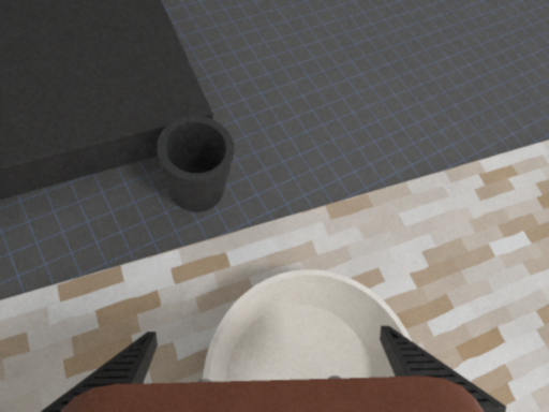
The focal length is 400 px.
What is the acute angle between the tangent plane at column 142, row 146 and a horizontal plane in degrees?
90°
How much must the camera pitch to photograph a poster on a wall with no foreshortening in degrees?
64°
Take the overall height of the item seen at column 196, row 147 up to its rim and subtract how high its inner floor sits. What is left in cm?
5 centimetres
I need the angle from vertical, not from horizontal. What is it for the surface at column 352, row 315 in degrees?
24°
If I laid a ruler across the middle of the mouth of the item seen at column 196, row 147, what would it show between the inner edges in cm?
3 centimetres
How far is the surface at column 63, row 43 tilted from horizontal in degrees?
0°
